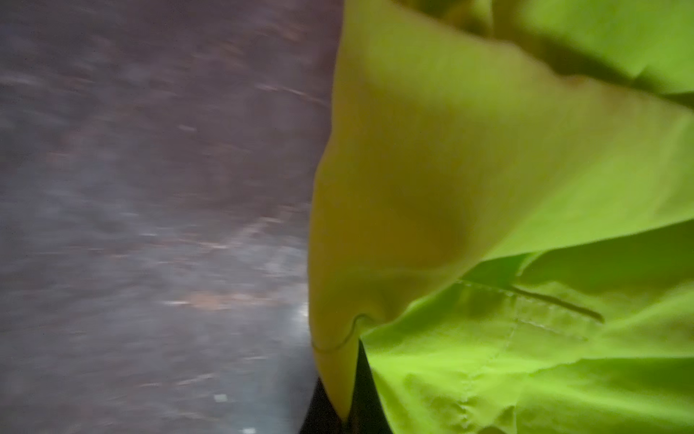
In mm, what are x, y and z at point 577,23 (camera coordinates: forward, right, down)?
(81, 78, -60)

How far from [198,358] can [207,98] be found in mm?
138

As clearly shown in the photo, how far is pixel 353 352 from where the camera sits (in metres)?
0.08

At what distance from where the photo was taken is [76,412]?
175 mm

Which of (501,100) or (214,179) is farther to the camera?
(214,179)

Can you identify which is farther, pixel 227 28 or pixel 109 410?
pixel 109 410

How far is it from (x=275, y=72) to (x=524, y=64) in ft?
0.31

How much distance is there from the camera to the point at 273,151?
0.11 metres

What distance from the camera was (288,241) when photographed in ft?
0.40

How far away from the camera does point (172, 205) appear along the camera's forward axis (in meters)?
0.12

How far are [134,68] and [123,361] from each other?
0.536 feet

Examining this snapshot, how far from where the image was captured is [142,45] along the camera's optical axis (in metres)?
0.10

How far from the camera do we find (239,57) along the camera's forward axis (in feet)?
0.33

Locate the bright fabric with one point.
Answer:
(432,188)

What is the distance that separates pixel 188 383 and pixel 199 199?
0.12 meters

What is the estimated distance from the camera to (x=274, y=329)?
136mm

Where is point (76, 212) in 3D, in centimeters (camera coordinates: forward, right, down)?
(13.1, -14.4, -0.1)

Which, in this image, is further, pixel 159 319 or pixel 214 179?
pixel 159 319
